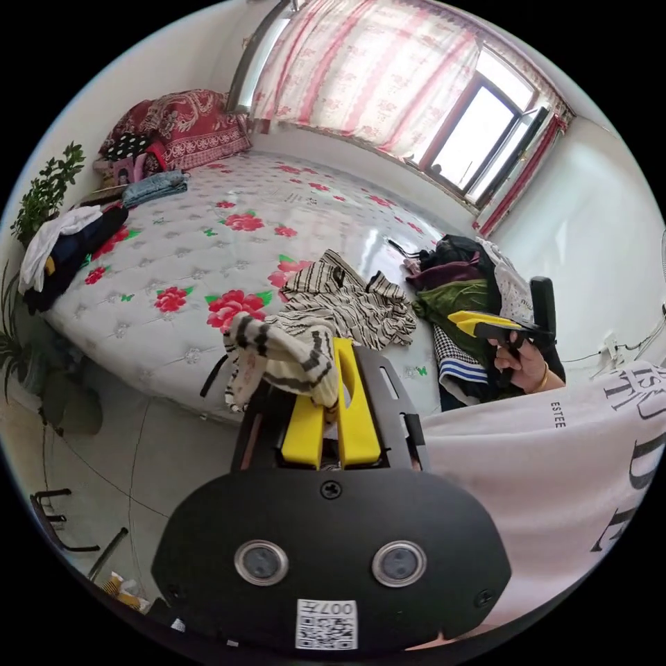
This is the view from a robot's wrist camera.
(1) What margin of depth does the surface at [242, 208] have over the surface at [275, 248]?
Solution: Approx. 8.1 centimetres
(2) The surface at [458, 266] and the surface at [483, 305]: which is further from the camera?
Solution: The surface at [458, 266]
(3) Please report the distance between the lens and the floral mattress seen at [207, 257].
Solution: Approx. 42.3 centimetres
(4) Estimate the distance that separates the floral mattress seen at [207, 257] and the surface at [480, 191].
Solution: Approx. 252.4 centimetres
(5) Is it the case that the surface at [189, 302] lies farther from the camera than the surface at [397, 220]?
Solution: No
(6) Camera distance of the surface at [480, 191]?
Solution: Approx. 137.5 centimetres
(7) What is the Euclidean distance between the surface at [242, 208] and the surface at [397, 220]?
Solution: Approx. 98.6 centimetres
